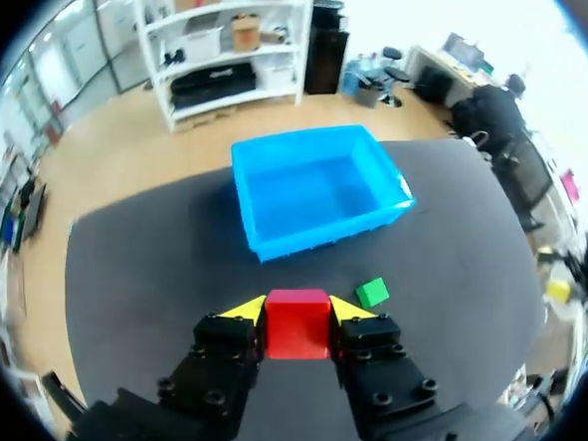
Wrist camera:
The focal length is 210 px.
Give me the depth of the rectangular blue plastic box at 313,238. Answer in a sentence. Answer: The depth of the rectangular blue plastic box at 313,238 is 9.7 inches.
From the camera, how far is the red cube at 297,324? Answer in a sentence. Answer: The red cube at 297,324 is at a depth of 3.8 inches.
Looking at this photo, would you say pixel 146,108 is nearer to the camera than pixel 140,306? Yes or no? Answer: no
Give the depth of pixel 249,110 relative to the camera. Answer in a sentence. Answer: From where the picture was taken, pixel 249,110 is about 62.0 inches away.
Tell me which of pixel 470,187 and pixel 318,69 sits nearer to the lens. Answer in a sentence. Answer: In this photo, of pixel 470,187 and pixel 318,69, the one closer to the camera is pixel 470,187.
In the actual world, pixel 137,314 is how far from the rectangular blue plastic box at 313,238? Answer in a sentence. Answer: Measured point to point, pixel 137,314 and the rectangular blue plastic box at 313,238 are 11.0 inches apart.
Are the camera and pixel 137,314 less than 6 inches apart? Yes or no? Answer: no
